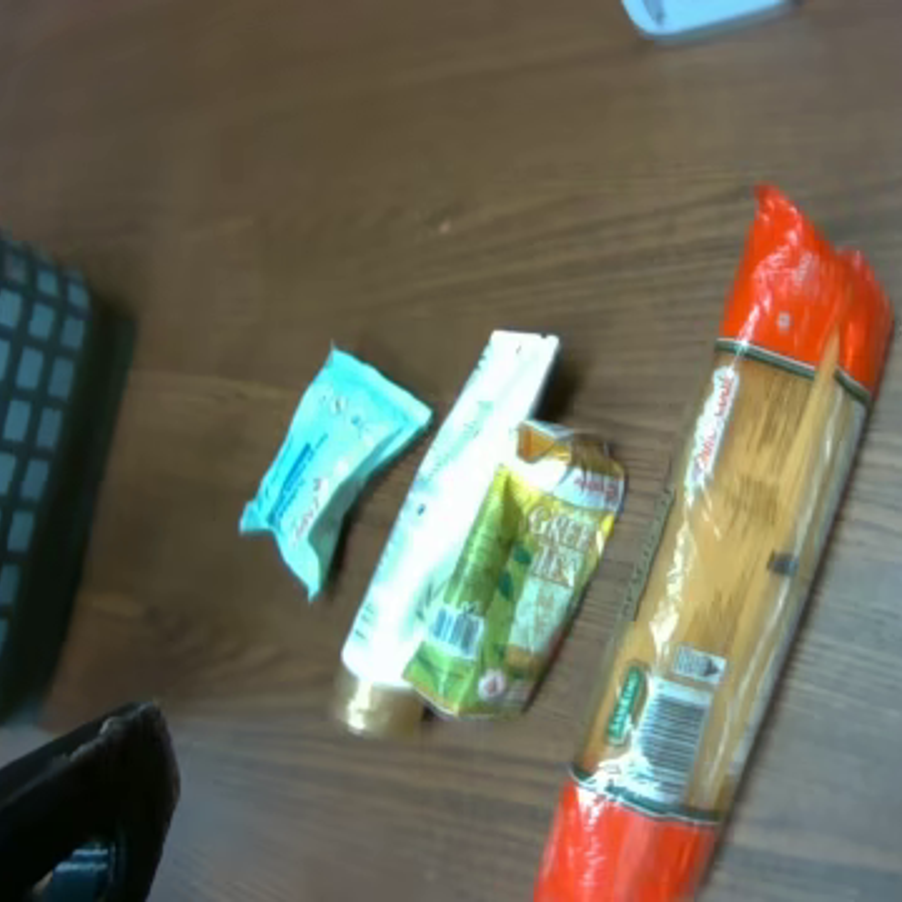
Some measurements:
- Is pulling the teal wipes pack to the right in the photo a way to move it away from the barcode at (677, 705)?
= no
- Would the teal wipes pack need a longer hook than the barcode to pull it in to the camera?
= yes
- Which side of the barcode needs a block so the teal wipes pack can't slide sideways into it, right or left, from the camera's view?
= left
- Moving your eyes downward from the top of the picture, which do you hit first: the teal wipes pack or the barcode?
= the teal wipes pack
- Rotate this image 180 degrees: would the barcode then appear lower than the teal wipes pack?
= no
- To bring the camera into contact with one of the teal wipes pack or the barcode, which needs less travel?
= the barcode
